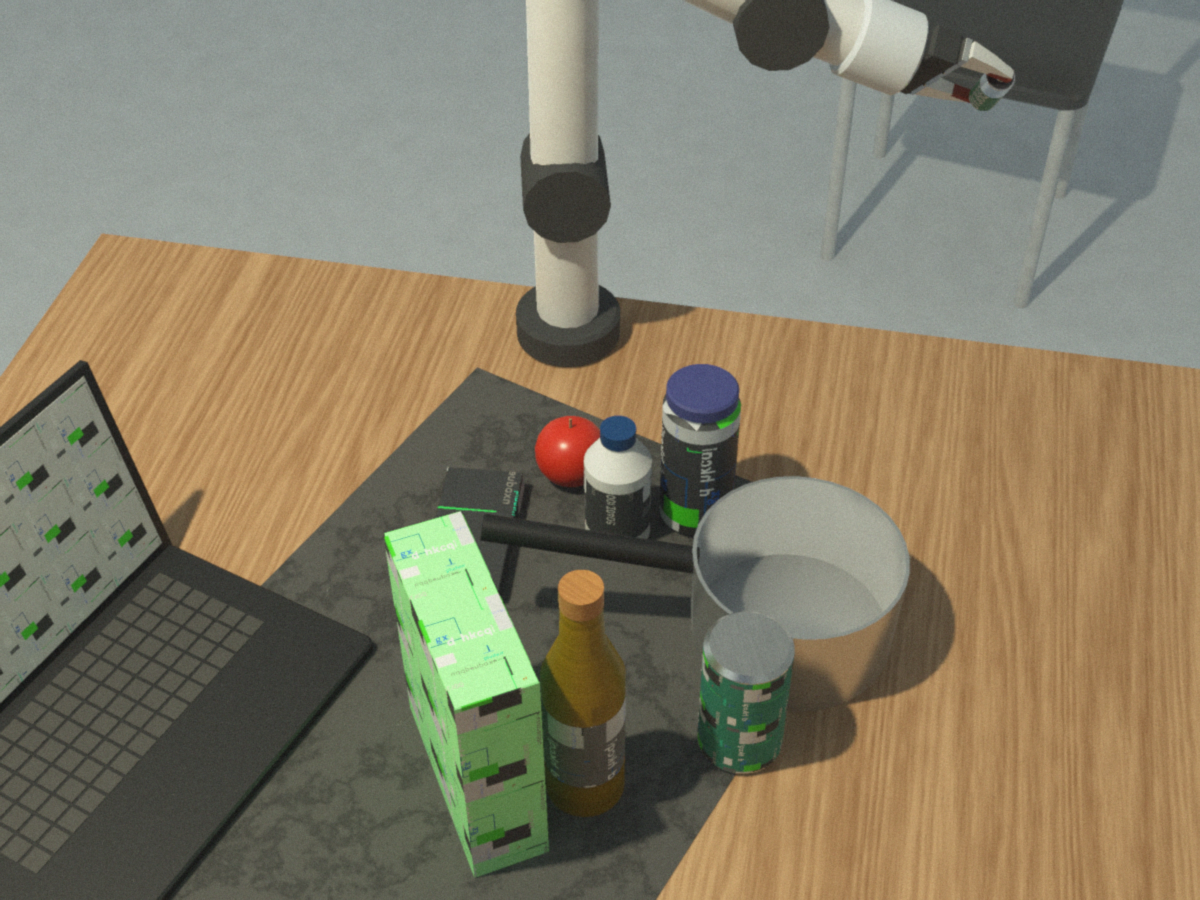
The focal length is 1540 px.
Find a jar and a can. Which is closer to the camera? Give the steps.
Jar: pixel (698, 443), depth ≈ 126.5 cm
Can: pixel (744, 691), depth ≈ 110.1 cm
Comparison: 110.1 < 126.5
Closer to the camera: can
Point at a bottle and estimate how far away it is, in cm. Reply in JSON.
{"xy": [583, 704], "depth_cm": 105.4}
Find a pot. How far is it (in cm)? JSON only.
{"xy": [774, 570], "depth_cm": 131.8}
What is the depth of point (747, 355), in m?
1.522
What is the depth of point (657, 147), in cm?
329.6
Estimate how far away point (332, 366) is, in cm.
151.4
